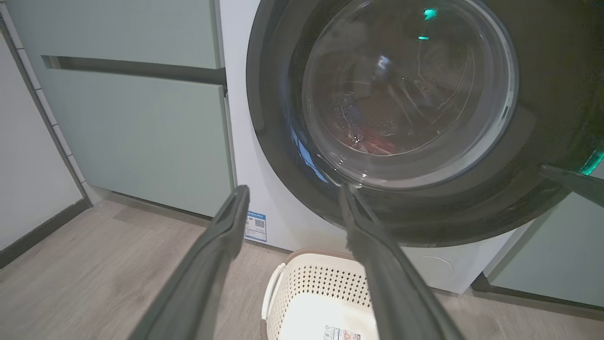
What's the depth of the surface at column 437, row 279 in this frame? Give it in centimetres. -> approximately 56.3 centimeters
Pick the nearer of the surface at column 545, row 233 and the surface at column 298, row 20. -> the surface at column 298, row 20
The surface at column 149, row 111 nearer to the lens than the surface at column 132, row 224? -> yes
